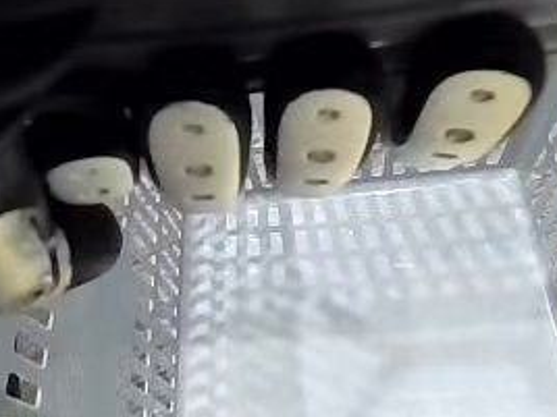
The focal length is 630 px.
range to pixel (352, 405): 13.7 inches
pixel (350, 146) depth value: 3.4 inches
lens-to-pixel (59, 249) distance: 3.5 inches
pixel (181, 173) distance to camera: 3.5 inches
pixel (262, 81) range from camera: 3.5 inches
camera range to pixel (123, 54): 3.2 inches
